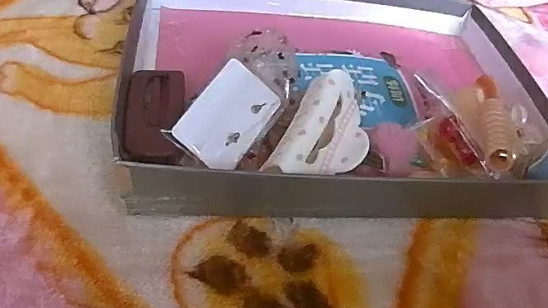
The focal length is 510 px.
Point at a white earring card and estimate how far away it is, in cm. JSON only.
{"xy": [226, 111], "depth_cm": 28.2}
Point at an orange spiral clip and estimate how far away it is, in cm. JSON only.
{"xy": [494, 128], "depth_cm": 28.5}
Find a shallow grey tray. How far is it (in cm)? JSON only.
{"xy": [354, 198], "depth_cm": 26.9}
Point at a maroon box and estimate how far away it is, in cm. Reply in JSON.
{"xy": [156, 103], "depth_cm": 29.5}
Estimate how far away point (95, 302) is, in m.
0.228
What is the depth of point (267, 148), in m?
0.284
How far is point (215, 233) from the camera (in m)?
0.267
